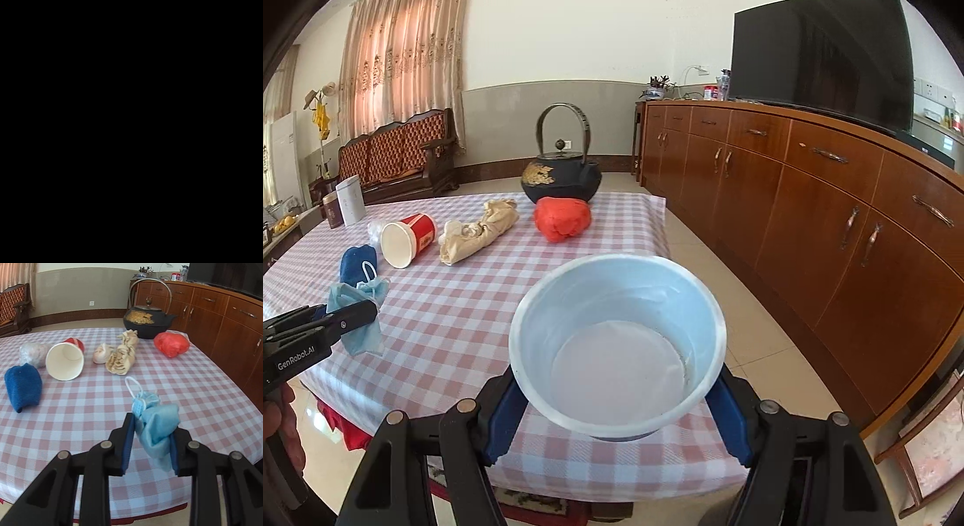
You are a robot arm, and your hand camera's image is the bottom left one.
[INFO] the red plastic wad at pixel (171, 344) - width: 7.1 cm
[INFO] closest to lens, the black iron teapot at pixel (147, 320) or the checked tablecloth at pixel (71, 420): the checked tablecloth
